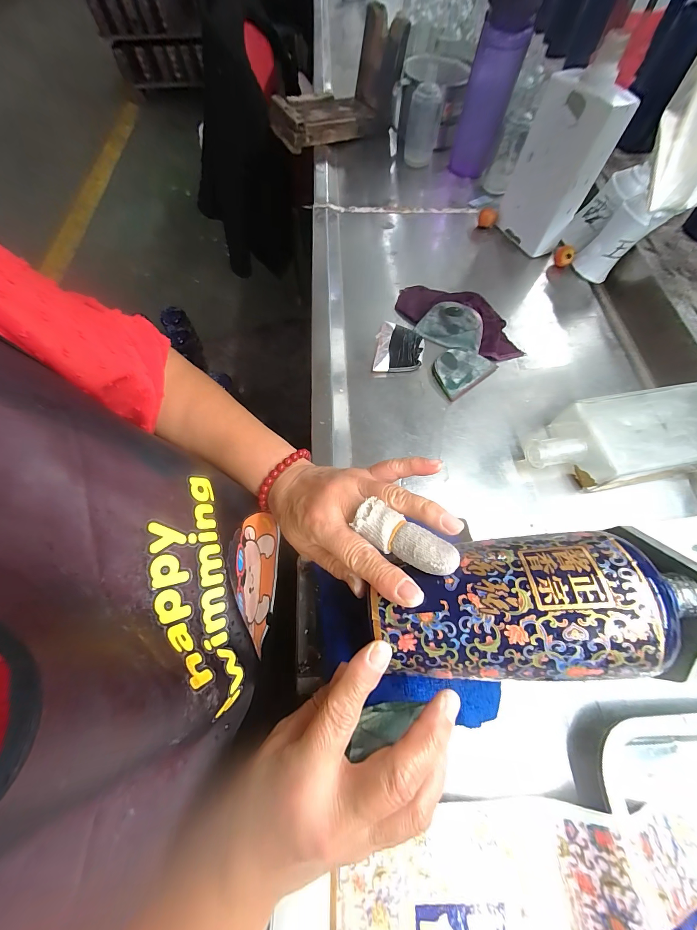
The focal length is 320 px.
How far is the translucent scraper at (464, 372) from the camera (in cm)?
41.2
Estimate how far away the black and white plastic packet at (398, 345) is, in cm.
42.5
